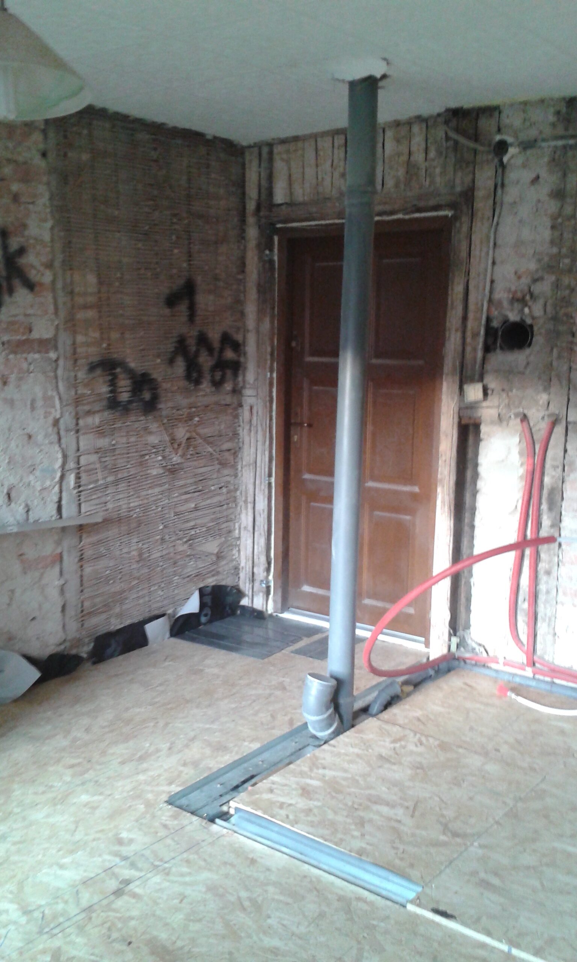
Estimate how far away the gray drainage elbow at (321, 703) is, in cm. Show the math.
Edge pixels: (317, 673), (323, 741)
Physical size ≈ 26.9 cm
Size in pixels = √((323 − 317)² + (741 − 673)²) = 68 px
Focal length ≈ 800 px
Depth = focal length × physical size / size in pixels = 800 × 26.9 / 68 = 316.5 cm
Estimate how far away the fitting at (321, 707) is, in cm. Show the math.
Edge pixels: (317, 673), (323, 741)
Physical size ≈ 27.1 cm
Size in pixels = √((323 − 317)² + (741 − 673)²) = 68 px
Depth = focal length × physical size / size in pixels = 800 × 27.1 / 68 = 318.8 cm
